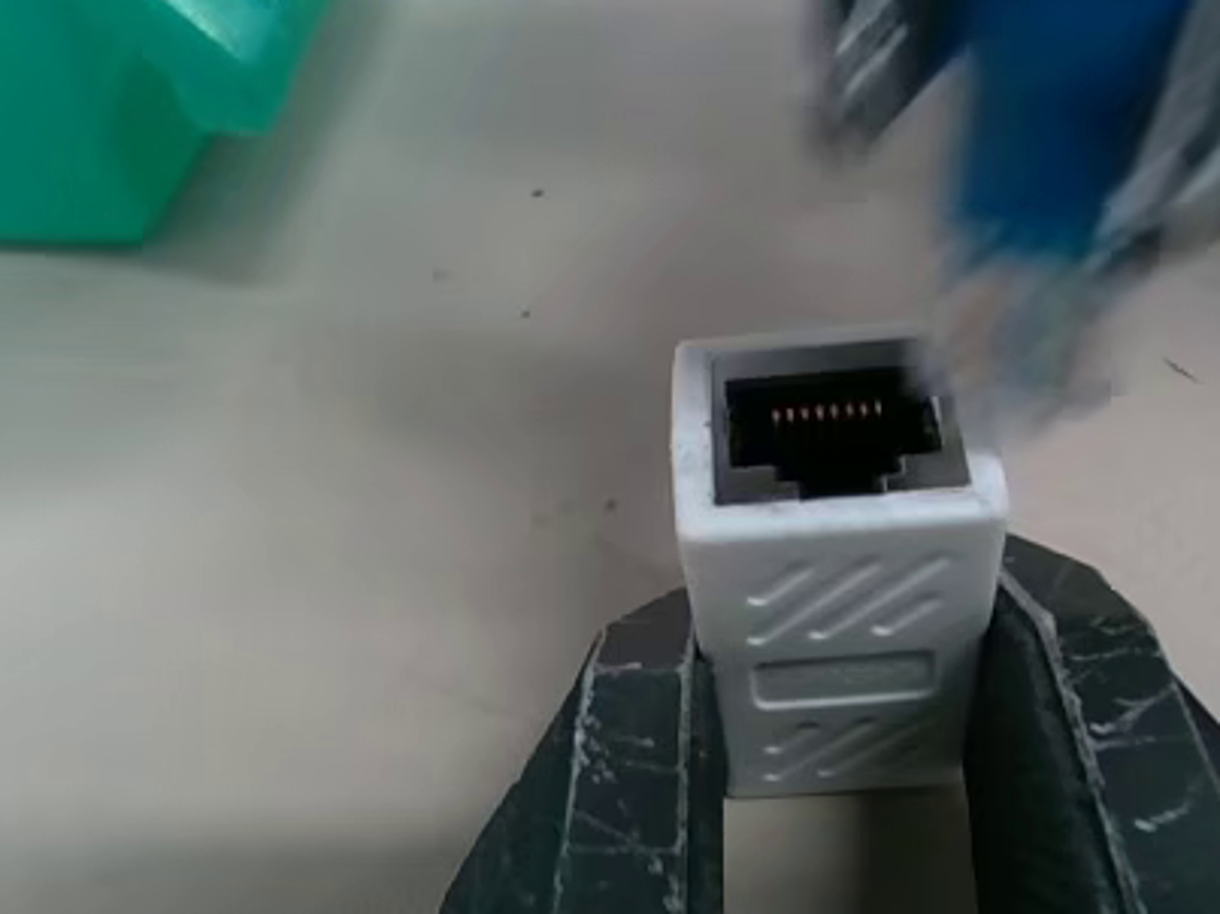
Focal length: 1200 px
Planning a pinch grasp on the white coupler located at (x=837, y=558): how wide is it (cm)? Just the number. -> 2.0
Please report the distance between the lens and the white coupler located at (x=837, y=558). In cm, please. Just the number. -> 7.6
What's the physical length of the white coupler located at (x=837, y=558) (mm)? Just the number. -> 35
